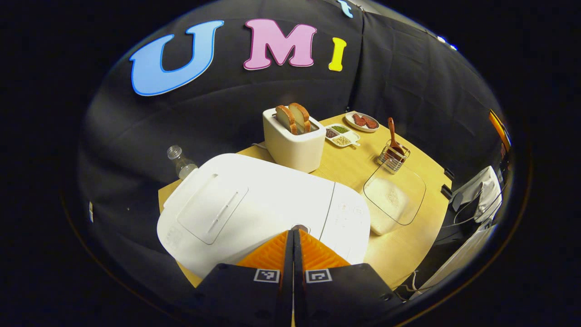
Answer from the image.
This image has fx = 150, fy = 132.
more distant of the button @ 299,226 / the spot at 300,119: The spot at 300,119
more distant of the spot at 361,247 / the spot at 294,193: The spot at 294,193
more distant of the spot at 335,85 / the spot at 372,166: The spot at 335,85
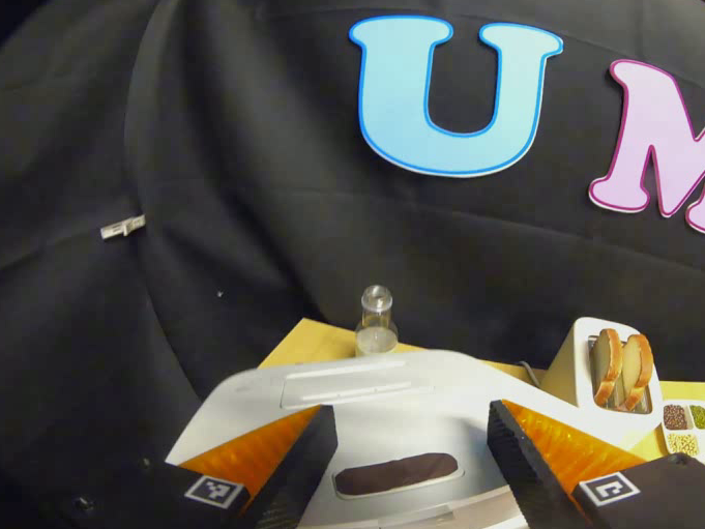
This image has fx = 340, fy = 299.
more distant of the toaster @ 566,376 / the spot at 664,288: The spot at 664,288
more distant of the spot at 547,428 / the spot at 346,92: The spot at 346,92
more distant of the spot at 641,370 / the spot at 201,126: The spot at 201,126
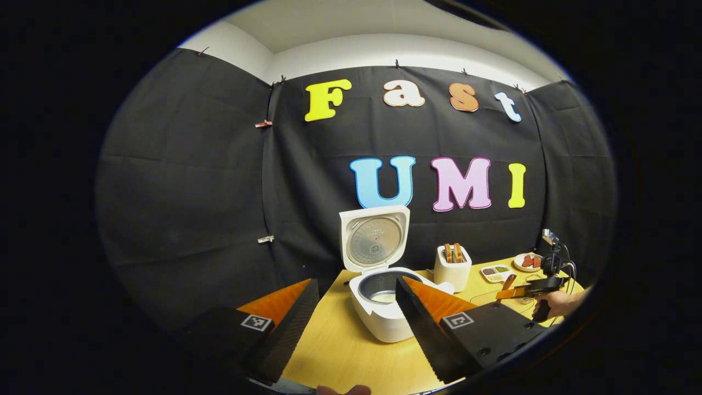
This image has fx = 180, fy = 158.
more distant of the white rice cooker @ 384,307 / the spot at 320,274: The spot at 320,274
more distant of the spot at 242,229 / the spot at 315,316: The spot at 242,229
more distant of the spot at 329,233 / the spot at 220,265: The spot at 329,233
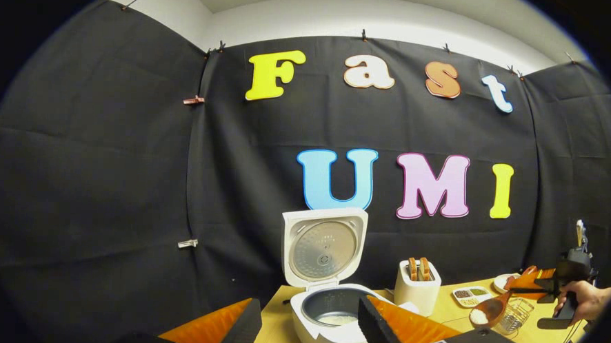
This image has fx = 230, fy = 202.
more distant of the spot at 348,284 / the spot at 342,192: The spot at 342,192
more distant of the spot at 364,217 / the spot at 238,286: The spot at 238,286
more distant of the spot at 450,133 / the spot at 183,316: The spot at 450,133
